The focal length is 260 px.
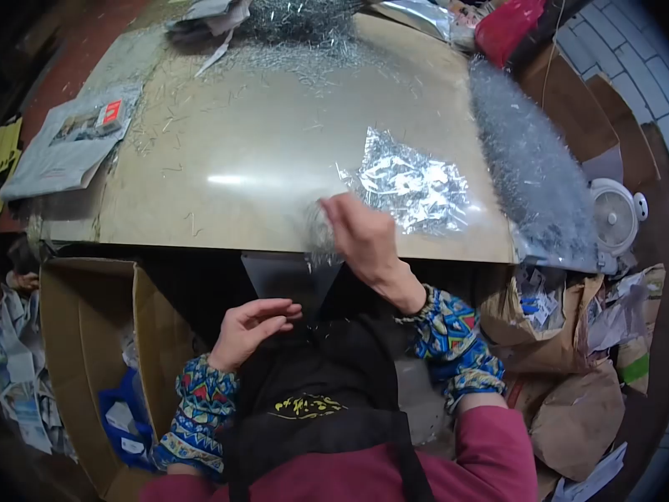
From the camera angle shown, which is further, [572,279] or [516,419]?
[572,279]

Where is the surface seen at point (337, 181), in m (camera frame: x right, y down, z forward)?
(0.005, -0.106, 0.381)

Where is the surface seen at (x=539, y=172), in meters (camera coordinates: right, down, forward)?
(0.461, -0.181, 0.424)

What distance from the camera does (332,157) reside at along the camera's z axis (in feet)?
1.26

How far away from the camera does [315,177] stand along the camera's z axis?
375 millimetres

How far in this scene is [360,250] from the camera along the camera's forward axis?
0.28 m

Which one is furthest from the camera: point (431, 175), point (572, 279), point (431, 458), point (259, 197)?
point (572, 279)

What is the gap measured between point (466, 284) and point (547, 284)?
345 millimetres

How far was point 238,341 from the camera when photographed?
0.30 metres

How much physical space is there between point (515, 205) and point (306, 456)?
561mm

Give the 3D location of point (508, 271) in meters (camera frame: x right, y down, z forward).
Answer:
(0.446, 0.050, 0.550)

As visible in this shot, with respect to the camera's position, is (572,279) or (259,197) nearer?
(259,197)

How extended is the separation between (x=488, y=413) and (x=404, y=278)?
0.659 ft

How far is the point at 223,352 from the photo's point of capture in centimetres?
29.8

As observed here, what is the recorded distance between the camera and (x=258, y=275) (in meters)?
0.37

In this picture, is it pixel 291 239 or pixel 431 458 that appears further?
pixel 291 239

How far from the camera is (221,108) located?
1.184 feet

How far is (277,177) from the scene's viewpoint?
0.36 meters

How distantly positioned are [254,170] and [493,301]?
0.62 meters

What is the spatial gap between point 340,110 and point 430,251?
0.948 ft

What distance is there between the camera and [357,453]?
0.22m

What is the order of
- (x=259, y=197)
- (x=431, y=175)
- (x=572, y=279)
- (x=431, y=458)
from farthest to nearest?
(x=572, y=279) → (x=431, y=175) → (x=259, y=197) → (x=431, y=458)

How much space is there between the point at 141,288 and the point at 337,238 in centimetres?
34.1
